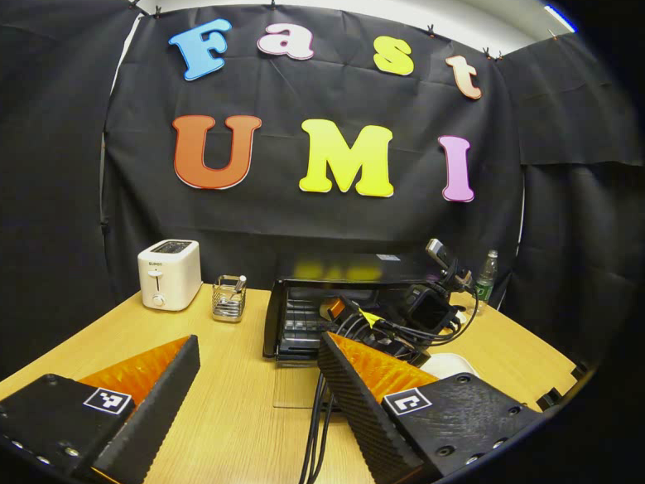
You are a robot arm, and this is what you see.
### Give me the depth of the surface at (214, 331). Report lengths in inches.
Roughly 19.9 in

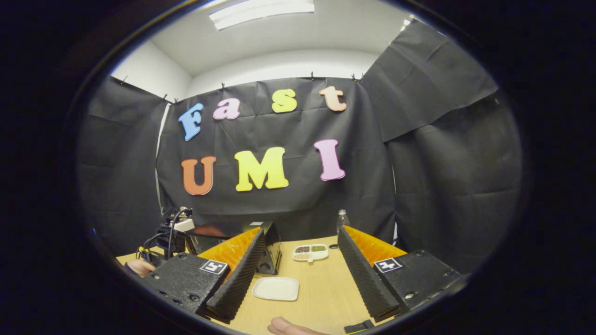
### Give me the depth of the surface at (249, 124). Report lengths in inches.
Roughly 37.8 in

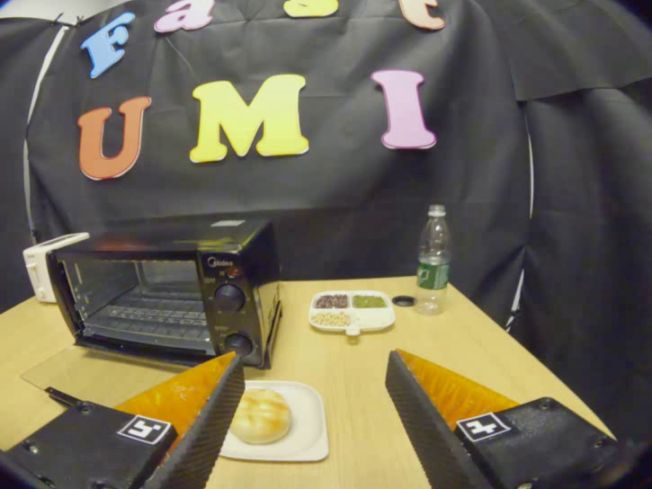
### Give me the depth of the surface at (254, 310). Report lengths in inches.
Roughly 12.7 in

